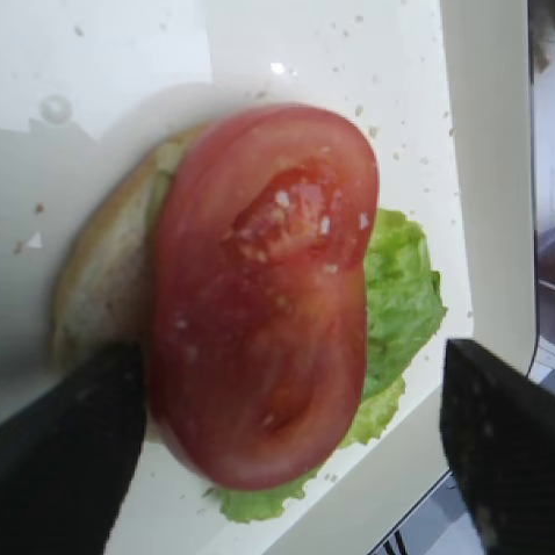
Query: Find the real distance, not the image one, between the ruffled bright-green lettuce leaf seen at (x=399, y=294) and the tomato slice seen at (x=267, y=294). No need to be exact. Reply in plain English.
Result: Measured in 3D, the distance from the ruffled bright-green lettuce leaf seen at (x=399, y=294) to the tomato slice seen at (x=267, y=294) is 0.05 meters.
